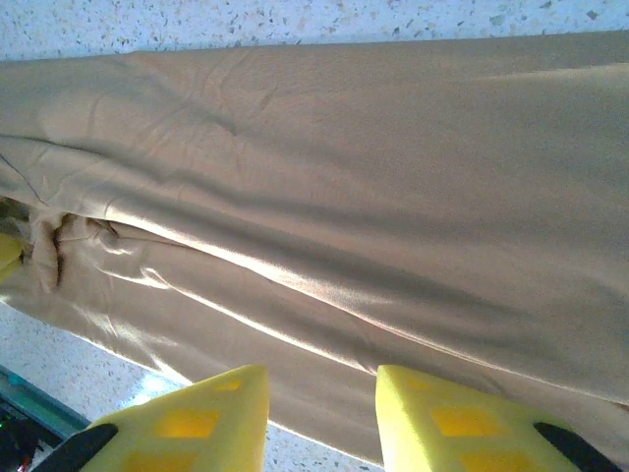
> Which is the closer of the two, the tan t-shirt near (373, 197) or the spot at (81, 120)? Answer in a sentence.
Of the tan t-shirt near (373, 197) and the spot at (81, 120), the shallower in depth is the tan t-shirt near (373, 197).
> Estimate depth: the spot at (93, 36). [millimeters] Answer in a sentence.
From the viewpoint of this photo, the spot at (93, 36) is 221mm away.
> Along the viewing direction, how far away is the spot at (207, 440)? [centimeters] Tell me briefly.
The spot at (207, 440) is at a depth of 6.2cm.
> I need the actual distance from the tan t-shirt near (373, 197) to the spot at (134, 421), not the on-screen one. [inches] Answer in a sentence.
The direct distance between the tan t-shirt near (373, 197) and the spot at (134, 421) works out to 5.1in.
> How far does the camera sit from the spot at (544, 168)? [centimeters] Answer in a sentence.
From the viewpoint of this photo, the spot at (544, 168) is 13.6cm away.
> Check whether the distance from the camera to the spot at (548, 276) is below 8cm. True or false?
false
